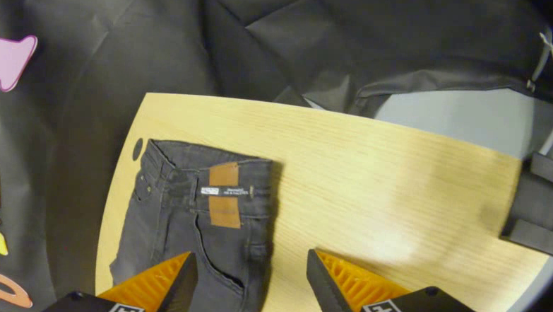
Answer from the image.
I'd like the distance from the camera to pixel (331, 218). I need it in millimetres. 127 mm
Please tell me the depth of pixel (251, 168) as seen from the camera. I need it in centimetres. 15.3 cm
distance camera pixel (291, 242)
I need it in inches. 5.4 in
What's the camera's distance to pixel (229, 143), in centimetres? 20.5 cm
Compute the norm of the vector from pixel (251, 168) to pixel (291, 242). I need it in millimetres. 62 mm
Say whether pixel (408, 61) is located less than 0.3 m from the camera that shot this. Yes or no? No
